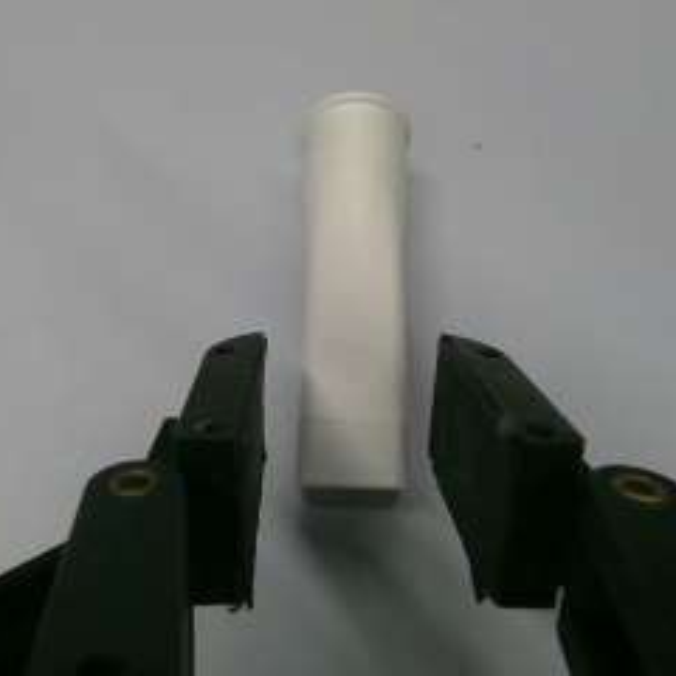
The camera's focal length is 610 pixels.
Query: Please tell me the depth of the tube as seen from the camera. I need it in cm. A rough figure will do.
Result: 10 centimeters
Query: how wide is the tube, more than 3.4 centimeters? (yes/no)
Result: no
